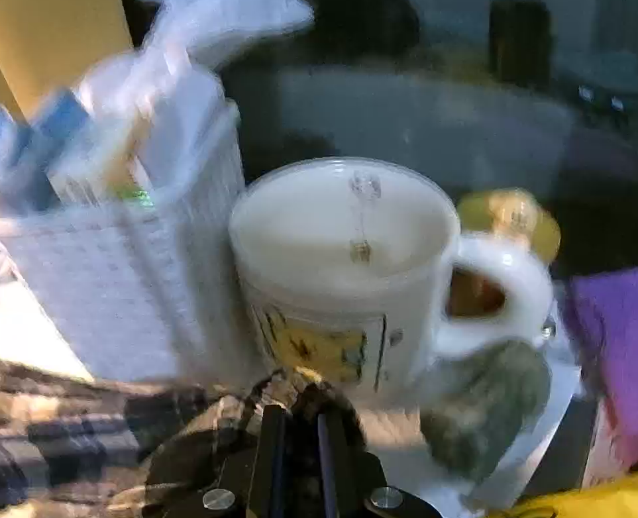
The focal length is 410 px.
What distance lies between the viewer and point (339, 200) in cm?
20.9

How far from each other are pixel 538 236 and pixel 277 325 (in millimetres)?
120

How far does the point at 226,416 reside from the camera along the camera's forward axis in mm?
124

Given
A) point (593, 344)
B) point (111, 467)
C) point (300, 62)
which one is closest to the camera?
point (111, 467)

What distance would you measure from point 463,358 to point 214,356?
11.1 cm

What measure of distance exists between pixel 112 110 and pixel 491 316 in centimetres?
18.6

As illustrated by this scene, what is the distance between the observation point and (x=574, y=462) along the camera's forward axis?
142 mm

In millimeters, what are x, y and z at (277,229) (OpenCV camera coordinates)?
(-19, -14, 188)

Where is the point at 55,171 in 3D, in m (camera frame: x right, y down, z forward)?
(-0.091, -0.034, 0.119)

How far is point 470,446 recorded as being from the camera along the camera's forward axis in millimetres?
141

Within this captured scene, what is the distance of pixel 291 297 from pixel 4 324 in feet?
0.722

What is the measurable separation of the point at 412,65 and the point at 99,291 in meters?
0.314

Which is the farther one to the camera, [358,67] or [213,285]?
[358,67]

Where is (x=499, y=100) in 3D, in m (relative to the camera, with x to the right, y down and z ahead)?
(0.169, -0.154, 0.339)

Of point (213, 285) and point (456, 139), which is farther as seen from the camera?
point (456, 139)

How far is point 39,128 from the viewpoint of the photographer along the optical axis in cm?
12.0

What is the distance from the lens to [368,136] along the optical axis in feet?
1.185

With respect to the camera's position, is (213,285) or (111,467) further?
(213,285)

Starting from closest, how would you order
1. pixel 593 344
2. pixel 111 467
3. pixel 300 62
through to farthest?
pixel 111 467
pixel 593 344
pixel 300 62

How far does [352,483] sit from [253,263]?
0.307 ft

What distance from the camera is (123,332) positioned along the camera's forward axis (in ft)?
0.533

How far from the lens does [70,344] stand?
0.175 meters

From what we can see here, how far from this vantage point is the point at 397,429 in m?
0.172
